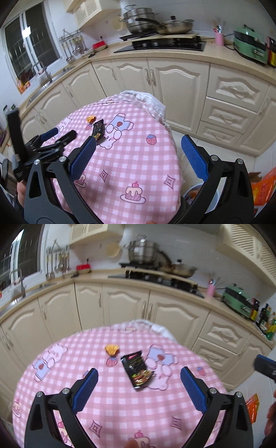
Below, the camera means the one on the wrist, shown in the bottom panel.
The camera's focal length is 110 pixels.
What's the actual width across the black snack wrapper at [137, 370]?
~0.046 metres
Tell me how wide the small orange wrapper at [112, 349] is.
~0.035 metres
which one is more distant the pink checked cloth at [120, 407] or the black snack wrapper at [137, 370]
the black snack wrapper
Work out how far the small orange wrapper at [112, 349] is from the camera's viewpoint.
~0.263 metres
